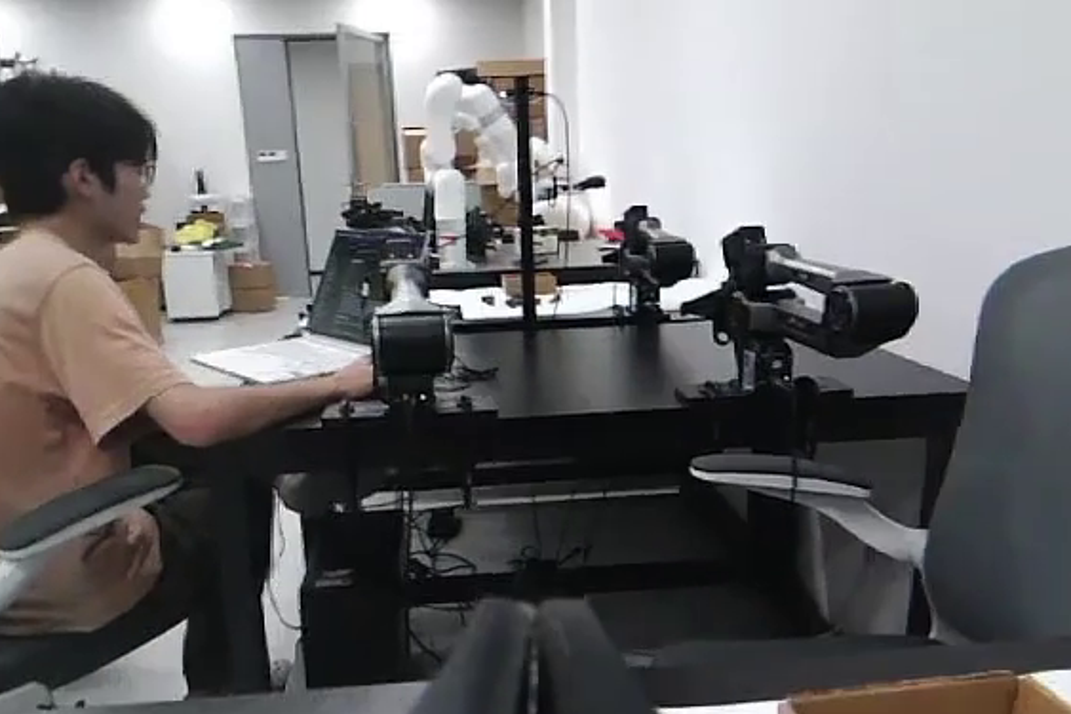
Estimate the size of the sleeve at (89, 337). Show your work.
Actual span ~ 20.0 cm
Opposite edges: (54, 287), (139, 408)
Apparent span = sqrt((139 - 54)**2 + (408 - 287)**2) = 148 px
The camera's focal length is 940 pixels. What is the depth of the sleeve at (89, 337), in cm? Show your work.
Distance from the camera = focal length * actual span / apparent span = 940 * 20.0 / 148 = 127.0 cm
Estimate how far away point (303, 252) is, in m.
6.307
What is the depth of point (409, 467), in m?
1.350
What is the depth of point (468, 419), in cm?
134.2
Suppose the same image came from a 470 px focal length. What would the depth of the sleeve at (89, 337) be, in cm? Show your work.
Distance from the camera = focal length * actual span / apparent span = 470 * 20.0 / 148 = 63.5 cm
